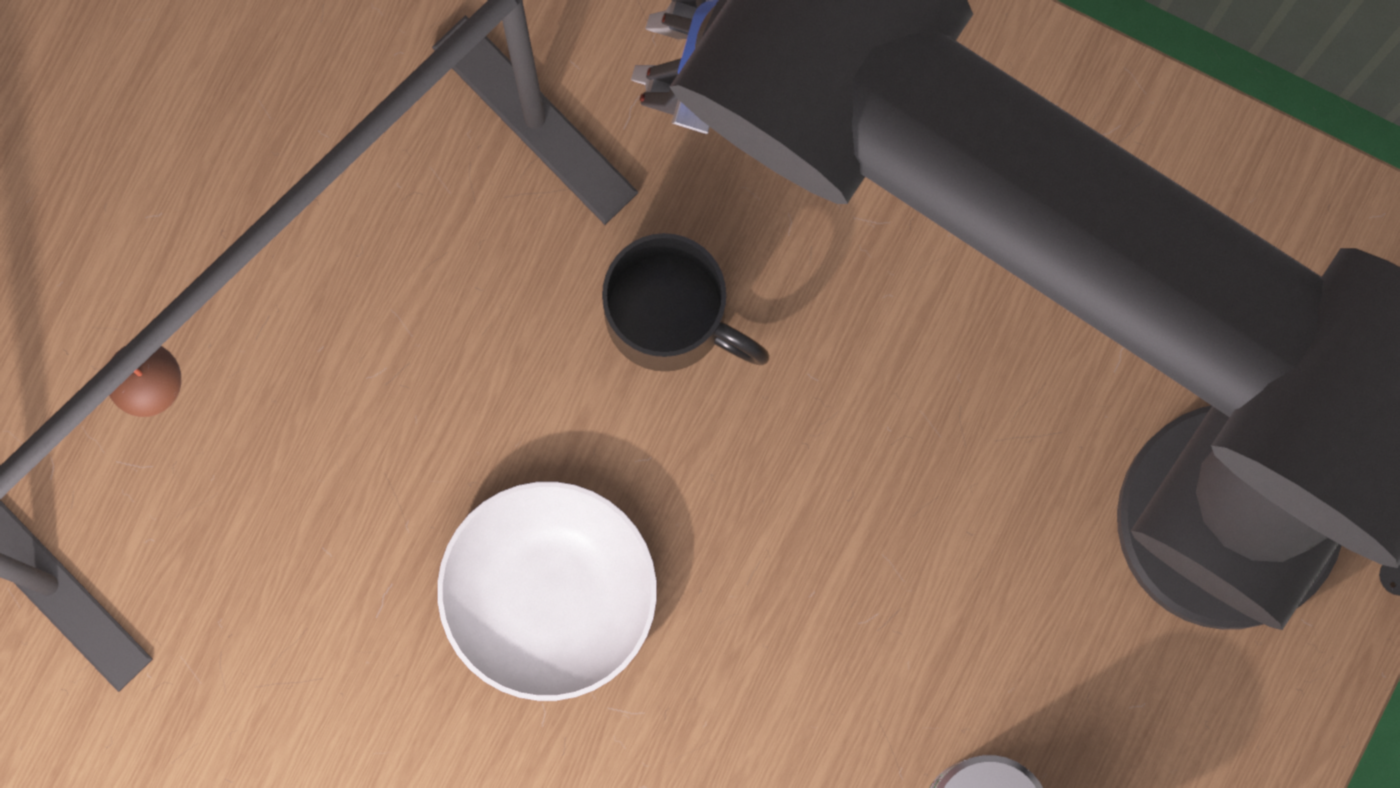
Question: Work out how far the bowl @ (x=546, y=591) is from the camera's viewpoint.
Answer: Depth: 302 cm.

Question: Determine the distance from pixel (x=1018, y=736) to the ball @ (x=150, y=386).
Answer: Roughly 67 cm.

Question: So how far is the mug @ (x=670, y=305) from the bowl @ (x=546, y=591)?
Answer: Around 20 cm.

